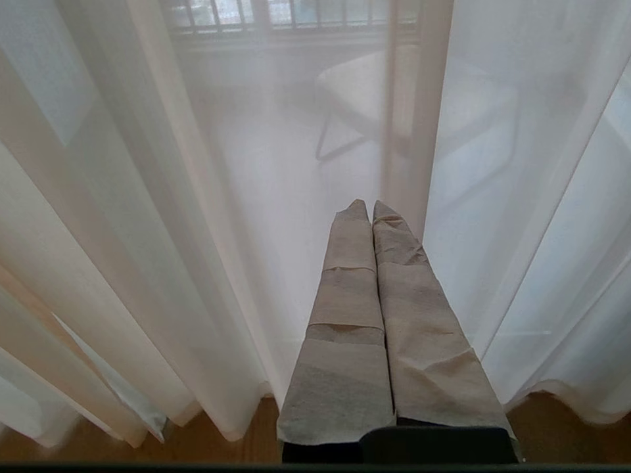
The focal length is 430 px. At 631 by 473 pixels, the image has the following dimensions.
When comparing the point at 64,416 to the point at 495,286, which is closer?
the point at 495,286

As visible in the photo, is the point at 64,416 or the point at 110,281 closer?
the point at 110,281

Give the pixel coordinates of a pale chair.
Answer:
(365, 92)

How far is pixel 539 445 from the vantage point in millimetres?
1006

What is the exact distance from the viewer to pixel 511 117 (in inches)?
19.74

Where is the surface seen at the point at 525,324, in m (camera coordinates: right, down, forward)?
(0.404, 0.170, 0.798)

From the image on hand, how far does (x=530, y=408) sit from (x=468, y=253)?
66.5cm

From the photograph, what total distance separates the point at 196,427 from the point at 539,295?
0.89 meters

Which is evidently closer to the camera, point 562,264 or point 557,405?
point 562,264

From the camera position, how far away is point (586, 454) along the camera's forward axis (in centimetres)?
98.2

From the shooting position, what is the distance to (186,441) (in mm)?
1094

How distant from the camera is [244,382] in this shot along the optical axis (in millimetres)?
1047

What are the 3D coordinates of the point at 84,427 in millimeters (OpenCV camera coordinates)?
(-605, 502, 1135)

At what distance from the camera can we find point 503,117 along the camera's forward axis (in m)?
0.50

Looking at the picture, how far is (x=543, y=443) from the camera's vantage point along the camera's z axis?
1007 mm

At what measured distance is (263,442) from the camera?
3.525 ft

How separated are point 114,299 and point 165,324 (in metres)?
0.10

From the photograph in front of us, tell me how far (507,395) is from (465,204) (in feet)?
1.96
